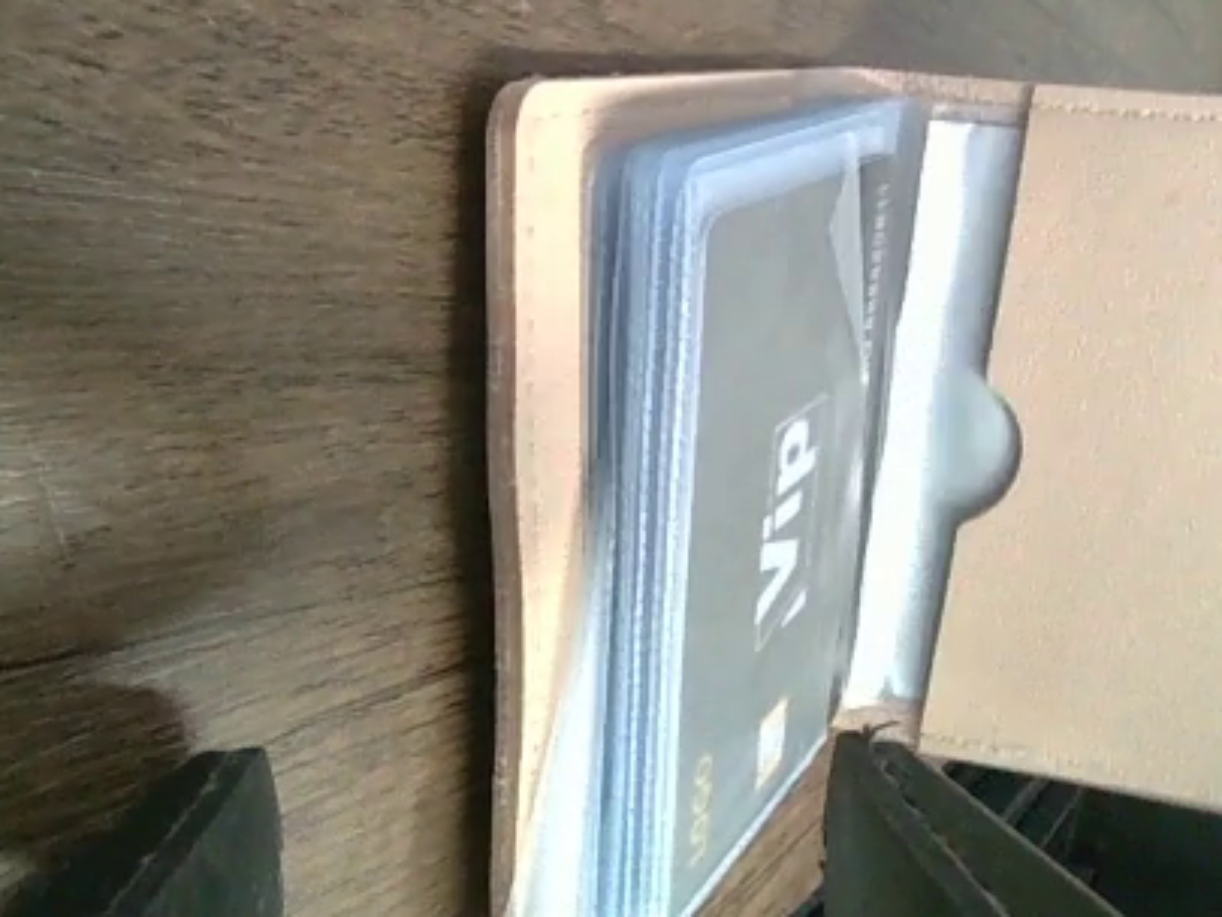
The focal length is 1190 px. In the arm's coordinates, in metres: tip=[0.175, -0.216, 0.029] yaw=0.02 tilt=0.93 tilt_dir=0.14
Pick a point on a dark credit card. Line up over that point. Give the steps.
Dark credit card: pixel (761, 526)
Going straight down, the gripper lands at: (345, 712)
Gap right in the picture ≈ 0.048 m
Gap up in the picture ≈ 0.005 m
Picture right, in the arm's axes = (cos(yaw), sin(yaw)) = (cos(0.02), sin(0.02)) = (1.000, 0.020)
Picture up, in the arm's axes = (-sin(yaw), cos(yaw)) = (-0.020, 1.000)
Move = gap right × picture right + gap up × picture up = 0.048 × (1.000, 0.020) + 0.005 × (-0.020, 1.000) = (0.048, 0.006) m
Goal = tip + move = (0.175, -0.216) + (0.048, 0.006) = (0.223, -0.210) m
Distance to move = √(0.048² + 0.006²) = 0.048 m
Lined up before moving (within 0.02 m)? 0.048 ≥ 0.02, so no
